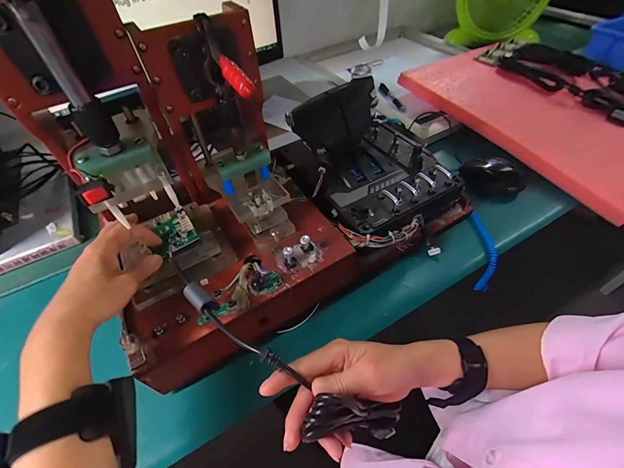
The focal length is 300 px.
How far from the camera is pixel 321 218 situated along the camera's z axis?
0.382 metres

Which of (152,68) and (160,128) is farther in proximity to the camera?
(160,128)

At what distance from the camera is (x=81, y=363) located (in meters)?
0.213

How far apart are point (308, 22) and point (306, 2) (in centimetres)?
5.0

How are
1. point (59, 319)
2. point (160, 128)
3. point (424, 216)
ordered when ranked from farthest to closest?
point (424, 216)
point (160, 128)
point (59, 319)

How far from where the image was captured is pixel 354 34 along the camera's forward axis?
0.895 m

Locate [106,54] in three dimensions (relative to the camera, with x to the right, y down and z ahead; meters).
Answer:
(-0.166, -0.145, 0.246)

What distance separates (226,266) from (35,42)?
23.1 cm

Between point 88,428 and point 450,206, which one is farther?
point 450,206

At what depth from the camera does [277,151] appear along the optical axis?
1.631ft

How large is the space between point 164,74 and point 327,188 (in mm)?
232

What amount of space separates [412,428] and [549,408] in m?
0.292

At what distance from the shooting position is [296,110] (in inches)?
17.08

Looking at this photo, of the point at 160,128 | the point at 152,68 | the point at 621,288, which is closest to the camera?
the point at 152,68

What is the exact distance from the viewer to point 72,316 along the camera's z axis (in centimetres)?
22.4

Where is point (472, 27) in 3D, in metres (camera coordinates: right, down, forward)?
(0.474, -0.609, 0.896)

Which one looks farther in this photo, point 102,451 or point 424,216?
point 424,216

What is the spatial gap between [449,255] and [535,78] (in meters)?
0.514

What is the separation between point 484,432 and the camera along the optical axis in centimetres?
27.9

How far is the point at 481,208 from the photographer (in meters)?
0.500

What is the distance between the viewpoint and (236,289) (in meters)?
0.320

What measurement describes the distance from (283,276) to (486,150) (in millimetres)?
466

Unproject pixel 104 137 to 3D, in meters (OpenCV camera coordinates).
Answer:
(-0.169, -0.079, 0.248)
